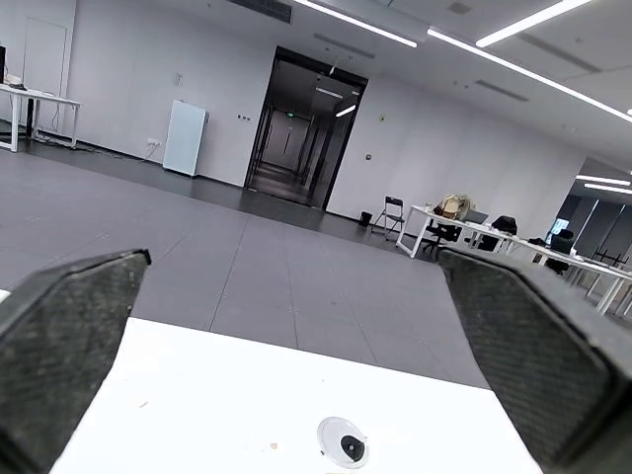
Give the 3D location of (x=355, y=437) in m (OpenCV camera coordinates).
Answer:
(0.052, 0.218, 0.339)

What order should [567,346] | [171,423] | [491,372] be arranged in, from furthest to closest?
[171,423] → [491,372] → [567,346]

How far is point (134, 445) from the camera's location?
0.26m

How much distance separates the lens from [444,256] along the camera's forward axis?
9.1 cm

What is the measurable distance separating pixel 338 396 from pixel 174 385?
0.20 m

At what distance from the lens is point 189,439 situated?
0.28 m

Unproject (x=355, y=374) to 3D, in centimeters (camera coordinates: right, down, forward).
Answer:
(6.8, 19.0, 43.9)

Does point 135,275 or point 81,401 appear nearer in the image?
point 81,401

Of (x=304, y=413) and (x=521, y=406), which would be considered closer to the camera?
(x=521, y=406)

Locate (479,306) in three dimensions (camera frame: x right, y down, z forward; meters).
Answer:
(0.043, 0.016, 0.076)

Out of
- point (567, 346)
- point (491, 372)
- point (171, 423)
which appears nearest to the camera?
point (567, 346)

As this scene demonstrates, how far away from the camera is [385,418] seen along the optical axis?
38.1cm

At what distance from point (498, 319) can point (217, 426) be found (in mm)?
318

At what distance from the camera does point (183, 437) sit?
0.28 meters

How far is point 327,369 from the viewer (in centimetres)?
43.0

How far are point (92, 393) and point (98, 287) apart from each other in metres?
0.03

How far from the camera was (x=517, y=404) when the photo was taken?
0.06 meters

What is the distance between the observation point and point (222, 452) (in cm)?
28.1

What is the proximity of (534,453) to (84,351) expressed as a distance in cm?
9.7

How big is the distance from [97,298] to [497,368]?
9.6 cm

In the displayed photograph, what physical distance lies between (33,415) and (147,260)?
0.05 metres

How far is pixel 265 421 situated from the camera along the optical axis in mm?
324

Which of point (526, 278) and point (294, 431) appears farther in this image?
point (294, 431)
